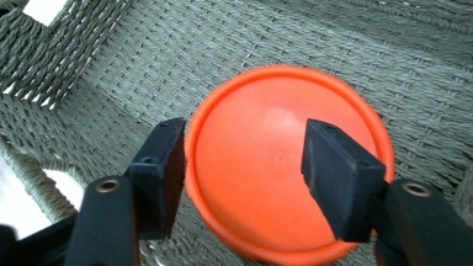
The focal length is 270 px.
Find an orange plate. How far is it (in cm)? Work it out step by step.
Pixel: (248, 189)
Edges: (236, 251), (332, 77)
Size in the image = sqrt((332 - 236)**2 + (251 - 77)**2) = 199 px
True size ~ 14.9 cm
Distance from the camera = focal length * true size / size in the image = 270 * 14.9 / 199 = 20.2 cm
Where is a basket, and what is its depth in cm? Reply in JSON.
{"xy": [70, 85], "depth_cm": 33.6}
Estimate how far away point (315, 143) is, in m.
0.093
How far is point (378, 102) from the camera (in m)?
0.207
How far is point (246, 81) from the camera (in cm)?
22.6
